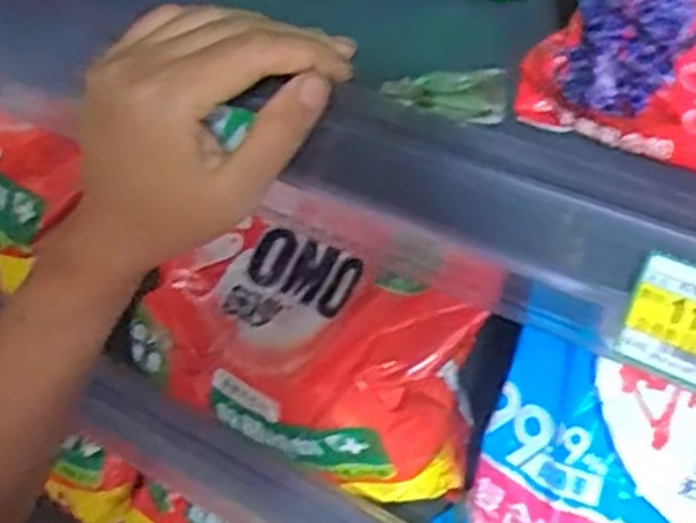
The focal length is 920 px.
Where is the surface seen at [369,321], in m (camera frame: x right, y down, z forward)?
(0.013, 0.034, 0.532)

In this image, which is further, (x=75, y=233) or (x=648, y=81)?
(x=75, y=233)

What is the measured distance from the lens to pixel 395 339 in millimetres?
534

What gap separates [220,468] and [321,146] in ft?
1.08

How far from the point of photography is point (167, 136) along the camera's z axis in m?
0.35

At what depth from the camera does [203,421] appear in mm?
614

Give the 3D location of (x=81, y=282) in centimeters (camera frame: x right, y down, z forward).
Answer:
(-10.7, 0.8, 37.4)

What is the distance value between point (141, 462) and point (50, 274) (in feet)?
1.14

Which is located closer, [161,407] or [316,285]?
[316,285]

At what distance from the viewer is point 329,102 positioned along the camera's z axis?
0.36m

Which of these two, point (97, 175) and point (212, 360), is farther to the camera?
point (212, 360)

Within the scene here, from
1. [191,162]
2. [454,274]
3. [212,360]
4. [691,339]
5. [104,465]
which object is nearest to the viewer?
[691,339]

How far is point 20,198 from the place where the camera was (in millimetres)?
693

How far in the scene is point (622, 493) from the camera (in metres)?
0.47

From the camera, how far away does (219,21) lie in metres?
0.36

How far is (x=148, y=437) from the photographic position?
2.155 ft

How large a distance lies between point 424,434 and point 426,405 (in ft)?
0.08

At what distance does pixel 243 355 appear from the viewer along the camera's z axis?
1.887 ft

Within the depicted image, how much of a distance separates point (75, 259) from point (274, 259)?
22.5cm

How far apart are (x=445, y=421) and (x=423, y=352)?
6.2 centimetres

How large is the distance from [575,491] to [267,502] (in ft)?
0.73

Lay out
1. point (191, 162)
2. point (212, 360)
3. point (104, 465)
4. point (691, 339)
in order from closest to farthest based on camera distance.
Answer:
point (691, 339)
point (191, 162)
point (212, 360)
point (104, 465)

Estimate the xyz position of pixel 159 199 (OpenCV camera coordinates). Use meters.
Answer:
(-0.074, -0.024, 0.360)
